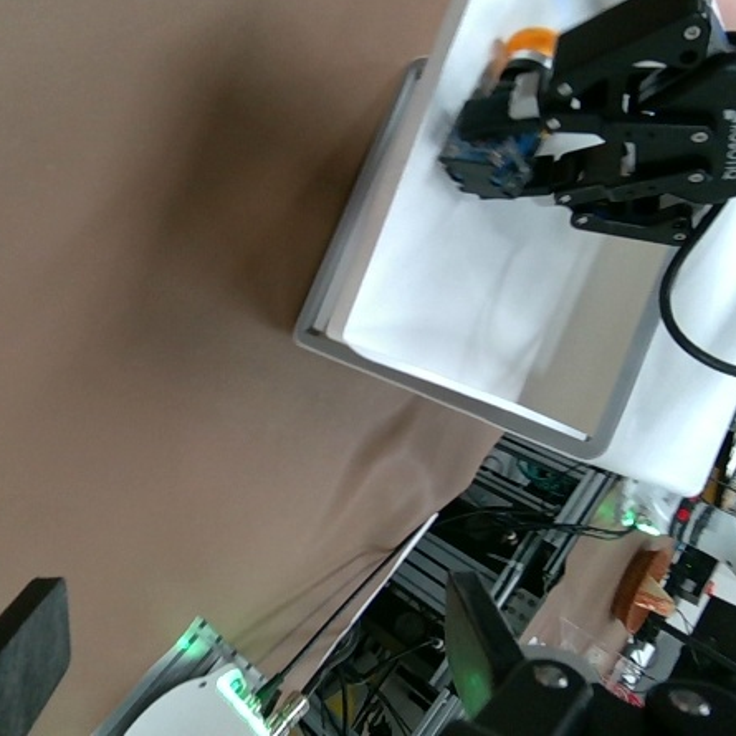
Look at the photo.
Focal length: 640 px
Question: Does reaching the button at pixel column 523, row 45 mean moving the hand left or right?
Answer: Pretty sure it's right.

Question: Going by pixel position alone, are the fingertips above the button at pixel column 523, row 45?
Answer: Nope.

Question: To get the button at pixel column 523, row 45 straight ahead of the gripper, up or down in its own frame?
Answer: Shift up.

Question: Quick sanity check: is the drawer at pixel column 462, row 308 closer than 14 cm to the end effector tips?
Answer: Nope.

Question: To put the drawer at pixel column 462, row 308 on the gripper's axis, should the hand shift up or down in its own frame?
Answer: It's up.

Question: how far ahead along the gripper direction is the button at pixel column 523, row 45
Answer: 17.9 cm forward.

